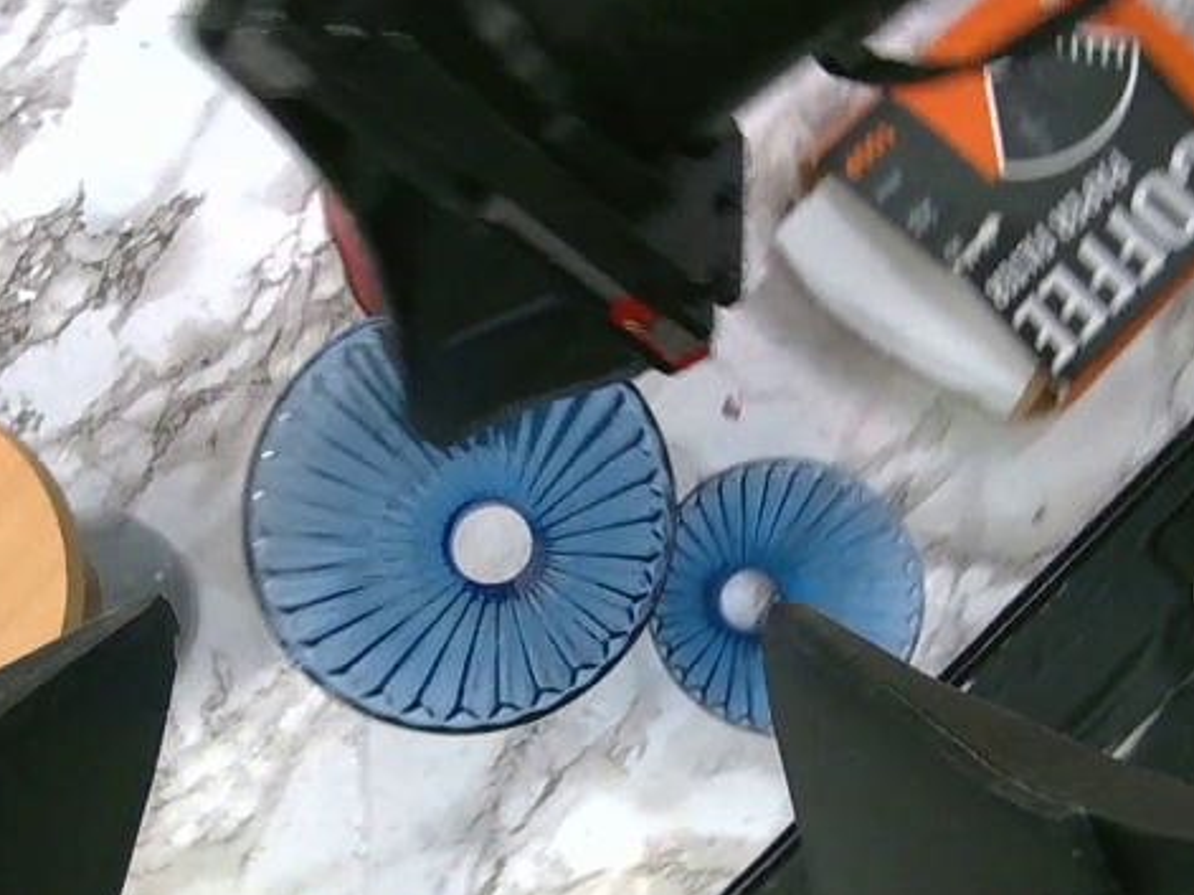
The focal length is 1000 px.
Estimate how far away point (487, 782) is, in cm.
41.6
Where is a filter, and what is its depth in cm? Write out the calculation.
Position in the image: (771, 531)
Opposite edges: (659, 650), (896, 518)
Span in pixels = √((896 − 659)² + (650 − 518)²) = 271 px
Actual span ≈ 9.4 cm
Distance from the camera = focal length × actual span ÷ span in pixels = 1000 × 9.4 ÷ 271 = 34.7 cm
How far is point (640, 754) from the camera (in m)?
0.416
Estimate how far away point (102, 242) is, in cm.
45.3
